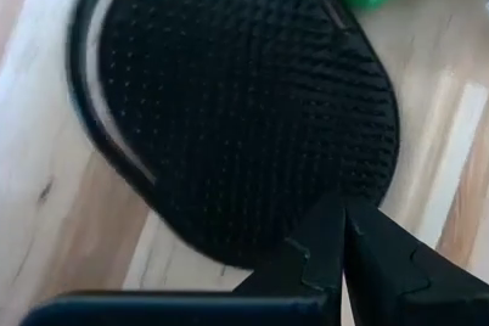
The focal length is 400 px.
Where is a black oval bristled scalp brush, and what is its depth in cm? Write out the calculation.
Location: (231, 89)
Endpoints: (105, 155), (351, 14)
Size in pixels = sqrt((351 - 105)**2 + (155 - 14)**2) = 284 px
Real size ~ 7.7 cm
Depth = focal length * real size / size in pixels = 400 * 7.7 / 284 = 10.8 cm
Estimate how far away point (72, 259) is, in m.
0.104
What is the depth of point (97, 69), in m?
0.098
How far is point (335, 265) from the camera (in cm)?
6.6
